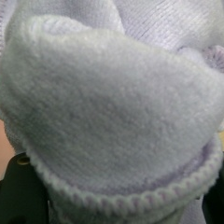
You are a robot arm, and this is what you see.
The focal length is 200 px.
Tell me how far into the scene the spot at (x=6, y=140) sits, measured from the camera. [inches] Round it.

11 inches or so.

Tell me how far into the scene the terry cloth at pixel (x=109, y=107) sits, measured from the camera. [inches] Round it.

2 inches or so.

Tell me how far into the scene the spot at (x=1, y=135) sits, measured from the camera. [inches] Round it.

11 inches or so.

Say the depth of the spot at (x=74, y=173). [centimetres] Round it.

Estimated at 6 centimetres.

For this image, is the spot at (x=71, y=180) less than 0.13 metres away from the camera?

yep

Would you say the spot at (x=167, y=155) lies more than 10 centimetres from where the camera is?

nope

